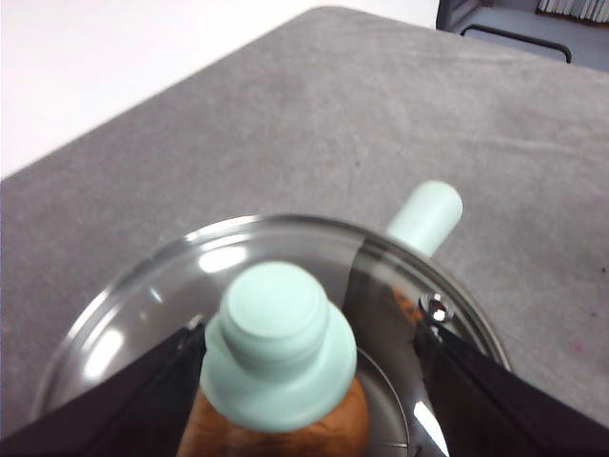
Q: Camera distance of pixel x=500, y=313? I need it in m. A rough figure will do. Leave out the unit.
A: 0.34
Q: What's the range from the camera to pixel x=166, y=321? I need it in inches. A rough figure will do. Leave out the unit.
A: 8
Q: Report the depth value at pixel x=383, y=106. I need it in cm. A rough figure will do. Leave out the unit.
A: 55
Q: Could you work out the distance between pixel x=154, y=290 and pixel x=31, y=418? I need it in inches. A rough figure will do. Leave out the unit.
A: 3
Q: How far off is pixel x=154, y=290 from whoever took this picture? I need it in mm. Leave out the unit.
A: 194
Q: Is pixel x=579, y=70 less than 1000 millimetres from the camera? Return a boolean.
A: True
